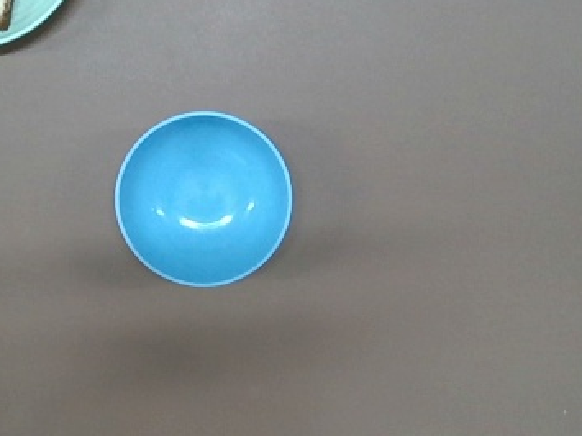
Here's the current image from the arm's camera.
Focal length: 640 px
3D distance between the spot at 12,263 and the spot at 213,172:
19.1 centimeters
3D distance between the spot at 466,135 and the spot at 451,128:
1.4 centimeters
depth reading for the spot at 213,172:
51.6 centimeters
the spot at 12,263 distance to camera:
52.0 centimeters
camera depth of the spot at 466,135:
55.4 centimeters
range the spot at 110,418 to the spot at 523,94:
45.3 centimeters
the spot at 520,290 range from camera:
58.2 centimeters
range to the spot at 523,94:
55.5 centimeters
